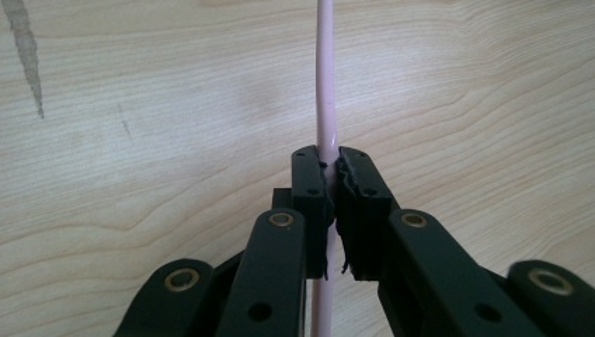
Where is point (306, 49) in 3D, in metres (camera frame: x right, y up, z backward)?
(0.005, 0.069, -0.177)

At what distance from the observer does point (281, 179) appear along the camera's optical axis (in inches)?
6.61

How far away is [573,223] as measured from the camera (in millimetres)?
214

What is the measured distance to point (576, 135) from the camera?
8.68 inches

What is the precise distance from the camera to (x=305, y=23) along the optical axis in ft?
0.586

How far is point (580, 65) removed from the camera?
0.227 metres

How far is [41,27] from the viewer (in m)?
0.147

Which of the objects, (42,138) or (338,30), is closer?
(42,138)

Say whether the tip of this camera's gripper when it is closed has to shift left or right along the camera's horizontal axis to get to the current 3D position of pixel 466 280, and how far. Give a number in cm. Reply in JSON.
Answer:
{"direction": "right", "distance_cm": 2.1}

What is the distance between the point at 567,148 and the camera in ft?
0.714

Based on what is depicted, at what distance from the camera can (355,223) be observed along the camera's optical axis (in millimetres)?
79

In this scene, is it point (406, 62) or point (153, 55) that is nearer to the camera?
point (153, 55)

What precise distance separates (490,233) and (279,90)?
0.534 feet

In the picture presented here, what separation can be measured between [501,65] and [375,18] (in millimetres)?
97

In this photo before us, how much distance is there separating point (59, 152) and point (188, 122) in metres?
0.061

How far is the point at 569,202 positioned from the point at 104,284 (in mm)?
295

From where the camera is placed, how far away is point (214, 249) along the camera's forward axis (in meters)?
0.158

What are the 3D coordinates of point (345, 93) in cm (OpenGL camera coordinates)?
(2.9, 4.5, -18.1)

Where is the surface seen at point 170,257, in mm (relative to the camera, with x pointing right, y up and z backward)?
(-64, -45, -153)

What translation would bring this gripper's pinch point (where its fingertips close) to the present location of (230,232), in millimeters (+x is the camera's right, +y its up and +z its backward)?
(-45, -31, -49)

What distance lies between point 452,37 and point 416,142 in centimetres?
7.8

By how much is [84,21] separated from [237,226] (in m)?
0.129

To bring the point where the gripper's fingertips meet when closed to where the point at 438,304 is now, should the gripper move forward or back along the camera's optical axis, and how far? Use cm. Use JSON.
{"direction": "back", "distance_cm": 6.1}

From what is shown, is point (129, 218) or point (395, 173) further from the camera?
point (395, 173)

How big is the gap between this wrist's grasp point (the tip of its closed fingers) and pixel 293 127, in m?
0.067
